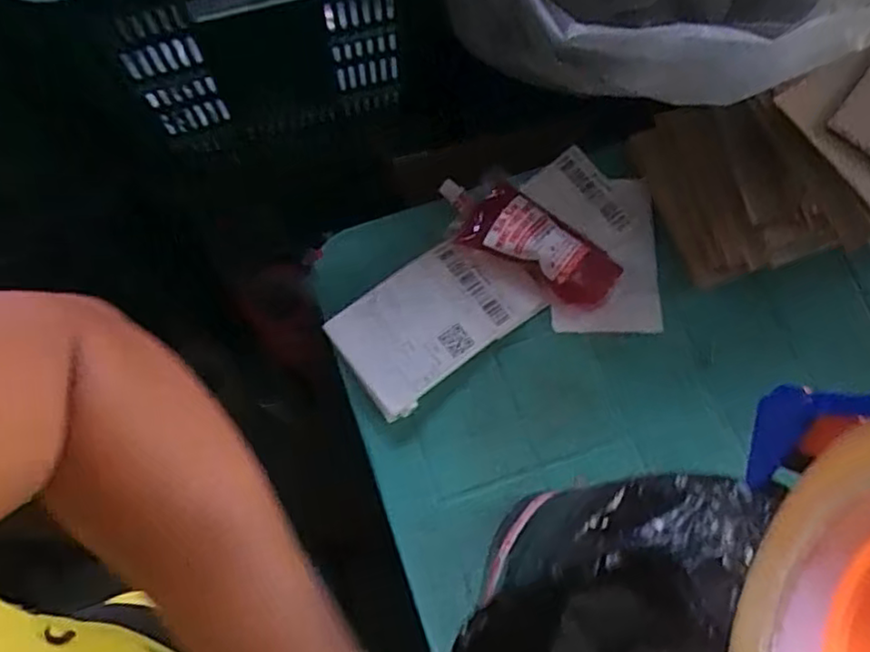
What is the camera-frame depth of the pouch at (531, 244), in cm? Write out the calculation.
Opposite edges: (439, 187), (613, 286)
Real size across the view ≈ 17.9 cm
Apparent size = √((613 − 439)² + (286 − 187)²) = 200 px
Focal length ≈ 660 px
Depth = focal length × real size / apparent size = 660 × 17.9 / 200 = 59.1 cm
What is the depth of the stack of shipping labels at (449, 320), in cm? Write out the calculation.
Opposite edges: (367, 392), (528, 276)
Real size across the view ≈ 17.4 cm
Apparent size = √((528 − 367)² + (392 − 276)²) = 198 px
Depth = focal length × real size / apparent size = 660 × 17.4 / 198 = 58.0 cm
